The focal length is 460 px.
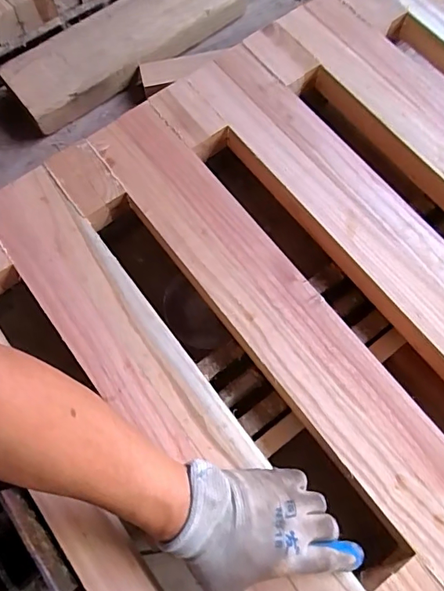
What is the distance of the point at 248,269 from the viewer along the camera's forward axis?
551mm

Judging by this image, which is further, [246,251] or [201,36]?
[201,36]

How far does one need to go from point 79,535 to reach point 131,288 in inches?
10.33

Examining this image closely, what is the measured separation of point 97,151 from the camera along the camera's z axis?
598mm

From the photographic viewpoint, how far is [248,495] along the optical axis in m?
0.431

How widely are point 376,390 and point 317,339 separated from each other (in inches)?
3.24

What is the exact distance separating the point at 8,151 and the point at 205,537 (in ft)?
2.083

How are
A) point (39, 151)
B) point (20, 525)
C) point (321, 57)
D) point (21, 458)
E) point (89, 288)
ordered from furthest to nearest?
point (39, 151) > point (321, 57) > point (89, 288) > point (20, 525) > point (21, 458)

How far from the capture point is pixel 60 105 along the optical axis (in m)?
0.696

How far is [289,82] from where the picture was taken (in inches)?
25.47

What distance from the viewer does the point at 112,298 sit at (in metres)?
0.537

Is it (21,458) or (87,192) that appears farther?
(87,192)

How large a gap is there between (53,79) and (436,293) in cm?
61.7

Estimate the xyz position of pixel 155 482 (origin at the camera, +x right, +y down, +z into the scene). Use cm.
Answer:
(-5.5, 15.3, 37.2)

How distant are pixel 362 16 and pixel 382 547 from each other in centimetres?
70.0

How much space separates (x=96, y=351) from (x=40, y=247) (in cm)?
15.2

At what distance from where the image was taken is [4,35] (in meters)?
0.713

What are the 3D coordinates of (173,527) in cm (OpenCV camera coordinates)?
(-4.2, 19.4, 38.2)

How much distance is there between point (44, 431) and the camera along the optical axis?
12.10 inches

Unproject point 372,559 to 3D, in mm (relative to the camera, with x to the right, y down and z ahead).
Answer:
(160, 285, 499)

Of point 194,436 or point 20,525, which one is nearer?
point 20,525

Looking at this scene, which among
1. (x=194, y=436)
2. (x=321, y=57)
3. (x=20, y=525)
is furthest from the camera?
(x=321, y=57)

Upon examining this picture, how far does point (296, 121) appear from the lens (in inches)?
24.30
